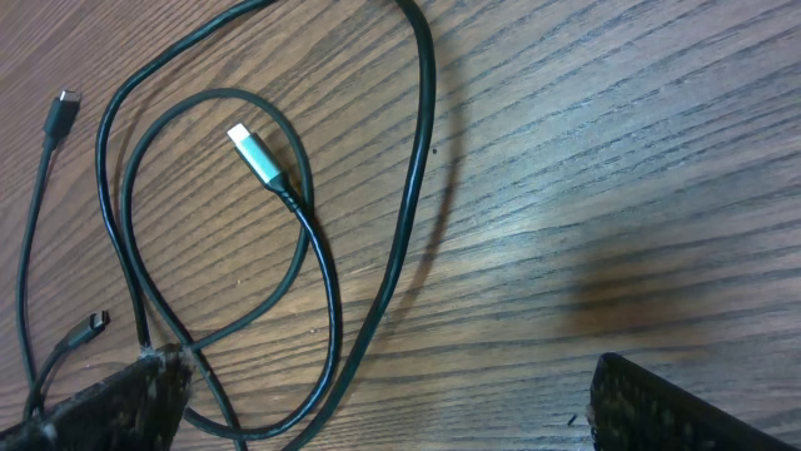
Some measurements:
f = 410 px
[request] How far ahead of the fingertips, in the direction they point, is the small connector at (65, 105)? Give it in millimetres. Answer in a sentence.
[reply] The forward offset of the small connector at (65, 105) from the gripper's fingertips along the gripper's pointing direction is 179 mm.
[request] Which side would I find the small connector at (65, 105) on relative to my fingers, left or right? Answer in a sentence.
[reply] With the gripper as reference, the small connector at (65, 105) sits to the left.
[request] Along the tool's up/down axis, how far is the small connector at (65, 105) from the gripper's pointing line? Give it in millimetres. Answer in a sentence.
[reply] In end-effector coordinates, the vertical delta from the gripper's pointing axis to the small connector at (65, 105) is 35 mm up.
